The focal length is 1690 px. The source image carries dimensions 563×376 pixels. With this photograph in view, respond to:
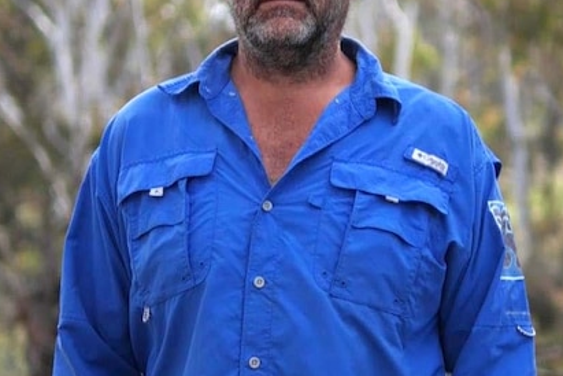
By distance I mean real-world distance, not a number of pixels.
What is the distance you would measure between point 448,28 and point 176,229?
97.8ft

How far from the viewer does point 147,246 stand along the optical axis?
9.54 feet

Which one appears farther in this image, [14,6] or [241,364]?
[14,6]

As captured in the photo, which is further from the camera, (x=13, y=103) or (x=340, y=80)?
(x=13, y=103)

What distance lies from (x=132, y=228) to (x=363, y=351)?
1.58 ft

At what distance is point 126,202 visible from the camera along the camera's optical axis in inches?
118

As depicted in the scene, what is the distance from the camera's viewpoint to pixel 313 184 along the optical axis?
2.88m

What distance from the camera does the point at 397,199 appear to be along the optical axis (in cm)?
287

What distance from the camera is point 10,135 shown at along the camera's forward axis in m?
25.3

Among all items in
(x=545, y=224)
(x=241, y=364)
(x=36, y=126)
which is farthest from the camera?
(x=545, y=224)

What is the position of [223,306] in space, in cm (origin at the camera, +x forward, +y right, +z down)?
(280, -9, 20)

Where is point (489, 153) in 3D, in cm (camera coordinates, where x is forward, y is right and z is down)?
(312, 38, -6)

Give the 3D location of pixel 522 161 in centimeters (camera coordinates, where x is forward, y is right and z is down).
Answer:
(2656, 379, -42)

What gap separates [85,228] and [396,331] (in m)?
0.65

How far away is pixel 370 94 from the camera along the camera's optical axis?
3029 mm

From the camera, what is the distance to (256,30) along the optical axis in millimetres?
2998

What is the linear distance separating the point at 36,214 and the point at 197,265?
2557cm

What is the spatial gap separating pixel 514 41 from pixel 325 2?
1980 centimetres

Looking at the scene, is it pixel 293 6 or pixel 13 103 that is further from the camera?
pixel 13 103

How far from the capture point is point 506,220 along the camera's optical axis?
3.03 m

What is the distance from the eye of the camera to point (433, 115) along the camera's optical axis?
9.98ft

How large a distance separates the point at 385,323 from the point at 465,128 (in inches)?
17.5

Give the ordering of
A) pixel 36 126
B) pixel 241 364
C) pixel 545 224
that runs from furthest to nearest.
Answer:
1. pixel 545 224
2. pixel 36 126
3. pixel 241 364
